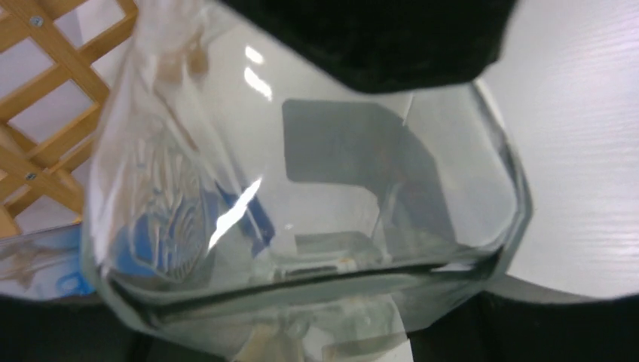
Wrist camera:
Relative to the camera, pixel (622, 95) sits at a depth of 0.197 metres.
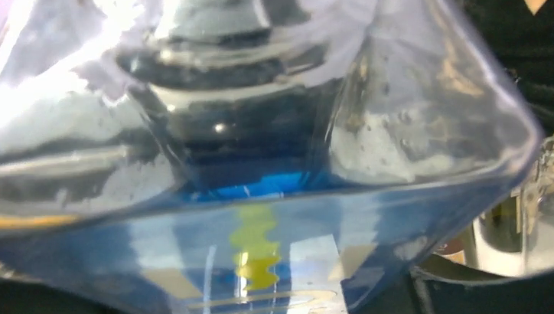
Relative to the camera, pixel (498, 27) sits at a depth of 0.446 metres.
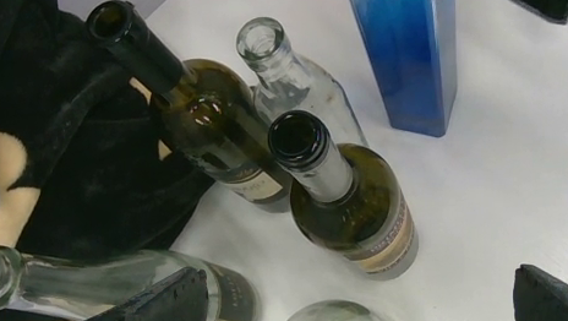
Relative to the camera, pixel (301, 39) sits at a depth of 0.617 metres.
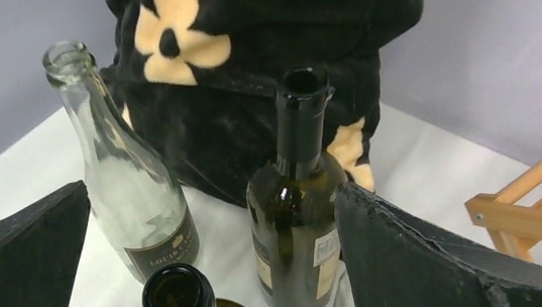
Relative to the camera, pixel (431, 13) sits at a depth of 0.511 metres.
